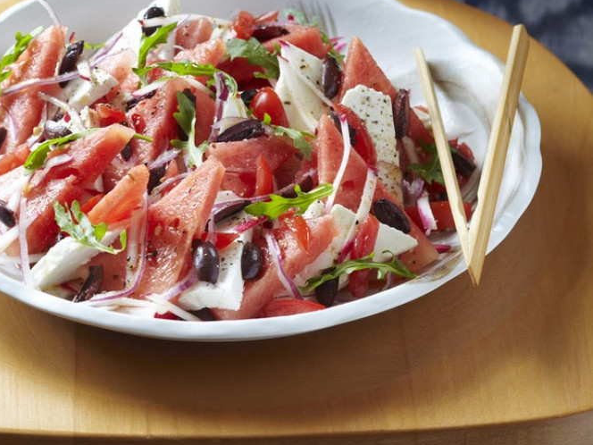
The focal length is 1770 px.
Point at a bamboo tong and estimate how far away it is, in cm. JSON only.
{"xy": [492, 153], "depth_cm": 78.7}
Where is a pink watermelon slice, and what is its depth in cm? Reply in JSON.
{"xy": [179, 227], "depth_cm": 75.9}
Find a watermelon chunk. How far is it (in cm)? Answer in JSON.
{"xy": [57, 182], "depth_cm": 78.6}
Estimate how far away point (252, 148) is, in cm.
79.7
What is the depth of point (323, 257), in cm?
75.7
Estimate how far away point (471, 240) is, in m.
0.749
